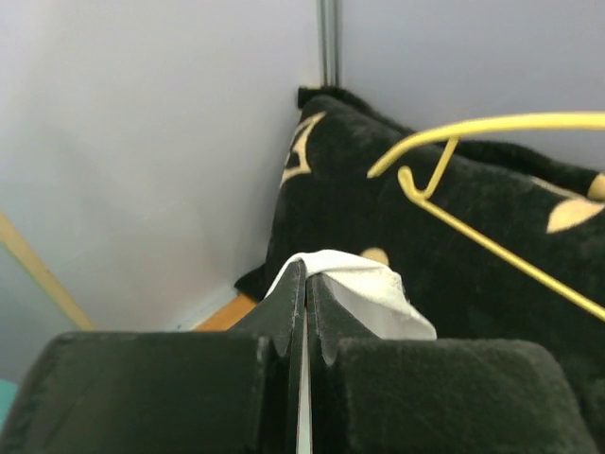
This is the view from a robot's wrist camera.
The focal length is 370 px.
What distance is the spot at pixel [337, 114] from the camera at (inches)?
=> 22.8
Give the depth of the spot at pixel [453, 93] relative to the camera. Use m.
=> 0.540
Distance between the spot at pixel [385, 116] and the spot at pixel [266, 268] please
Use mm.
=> 340
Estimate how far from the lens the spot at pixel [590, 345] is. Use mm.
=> 325
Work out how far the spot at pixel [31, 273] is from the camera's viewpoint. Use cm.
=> 30.3
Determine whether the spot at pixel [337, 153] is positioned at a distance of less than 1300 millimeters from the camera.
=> yes
